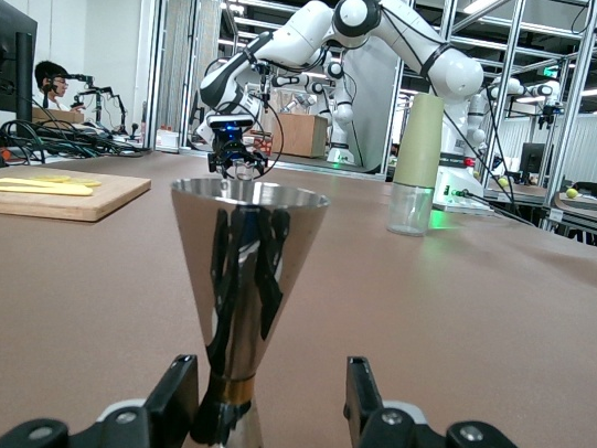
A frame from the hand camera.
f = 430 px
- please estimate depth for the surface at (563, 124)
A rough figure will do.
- 189 cm
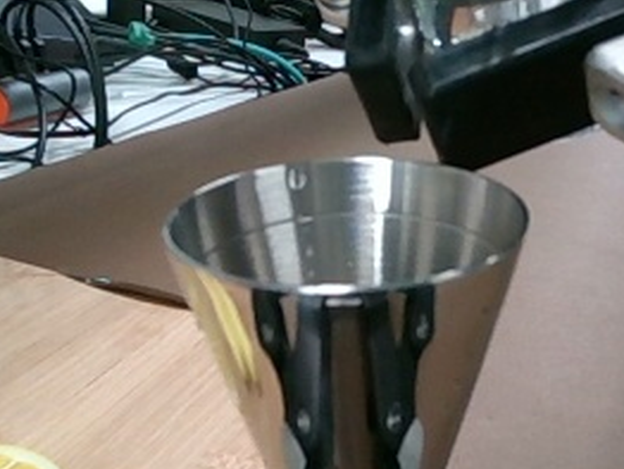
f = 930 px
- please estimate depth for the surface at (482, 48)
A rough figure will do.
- 15 cm
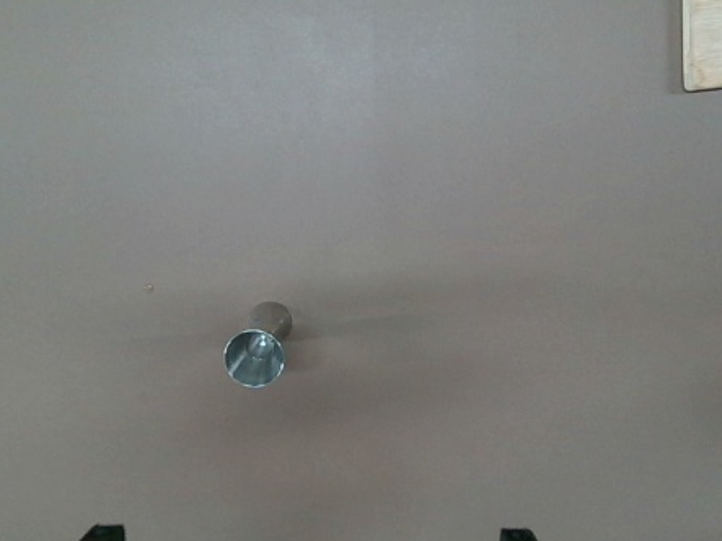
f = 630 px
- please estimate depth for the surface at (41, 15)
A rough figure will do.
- 55 cm
